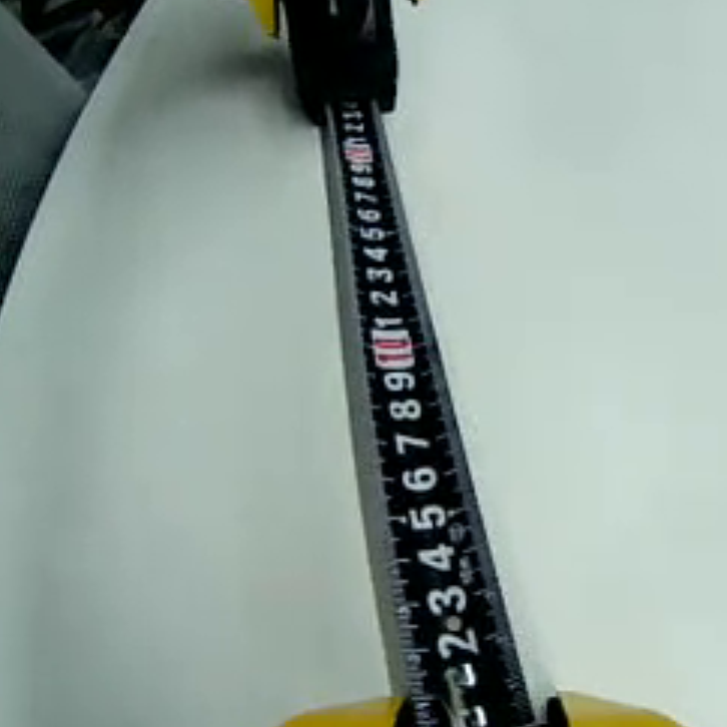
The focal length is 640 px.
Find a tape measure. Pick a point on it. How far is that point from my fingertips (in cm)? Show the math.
Where the fingertips would meet: at (479, 691), depth ≈ 12.5 cm
Tape measure: at (440, 593), depth ≈ 13.5 cm
Ahead = object depth - fingertip depth = 13.5 - 12.5 = 1.0 cm
Right of the fingertips ≈ -0.9 cm
Down from the fingertips ≈ -1.9 cm
Total distance = √(ahead² + right² + down²) = √(1.0² + (-0.9)² + (-1.9)²) = 2.3 cm
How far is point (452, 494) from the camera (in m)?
0.151
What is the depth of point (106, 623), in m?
0.142
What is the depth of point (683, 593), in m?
0.143
